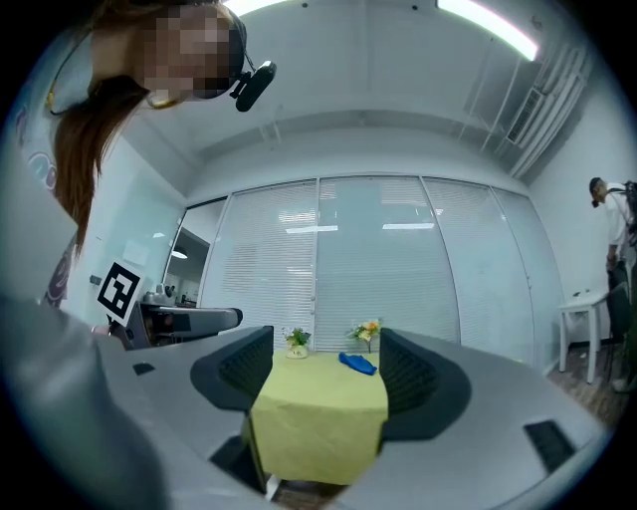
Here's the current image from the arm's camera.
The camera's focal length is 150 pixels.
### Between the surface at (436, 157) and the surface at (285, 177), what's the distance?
It comes to 6.2 ft.

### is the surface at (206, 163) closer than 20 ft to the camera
Yes.

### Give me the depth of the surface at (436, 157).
About 4.7 ft from the camera.

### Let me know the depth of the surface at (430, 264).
Around 3.3 ft.

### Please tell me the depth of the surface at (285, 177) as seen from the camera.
The camera is 5.1 ft from the surface at (285, 177).

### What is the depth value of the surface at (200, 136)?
Depth: 5.4 ft.

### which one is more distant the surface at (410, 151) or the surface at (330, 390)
Probably the surface at (410, 151).

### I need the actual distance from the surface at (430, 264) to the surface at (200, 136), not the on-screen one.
Roughly 11.3 ft in a straight line.

